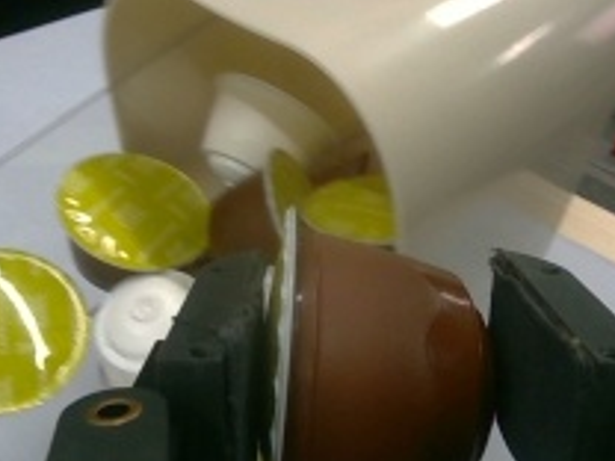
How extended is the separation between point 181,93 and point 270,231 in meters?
0.079

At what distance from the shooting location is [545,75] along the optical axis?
20.0 centimetres

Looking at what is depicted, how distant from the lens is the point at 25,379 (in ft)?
0.585

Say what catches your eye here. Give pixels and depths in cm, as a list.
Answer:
- yellow foil lid (134, 214): 21.5 cm

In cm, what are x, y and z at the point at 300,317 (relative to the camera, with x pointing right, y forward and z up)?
(-0.1, 8.3, -1.1)

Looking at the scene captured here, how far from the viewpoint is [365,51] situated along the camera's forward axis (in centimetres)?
15.6

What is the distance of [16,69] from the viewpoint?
0.527 metres

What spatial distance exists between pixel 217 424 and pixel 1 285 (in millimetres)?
144

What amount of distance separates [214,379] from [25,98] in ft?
1.602

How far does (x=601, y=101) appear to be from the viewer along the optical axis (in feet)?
0.784

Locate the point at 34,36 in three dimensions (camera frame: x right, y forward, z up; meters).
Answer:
(-0.237, 0.567, 0.168)

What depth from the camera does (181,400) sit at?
2.80 inches

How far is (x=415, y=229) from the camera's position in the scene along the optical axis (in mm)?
166

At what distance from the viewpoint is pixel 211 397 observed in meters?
0.071

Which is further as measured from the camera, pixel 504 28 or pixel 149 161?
pixel 149 161

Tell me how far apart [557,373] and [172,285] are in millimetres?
145

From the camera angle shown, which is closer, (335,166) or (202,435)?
(202,435)
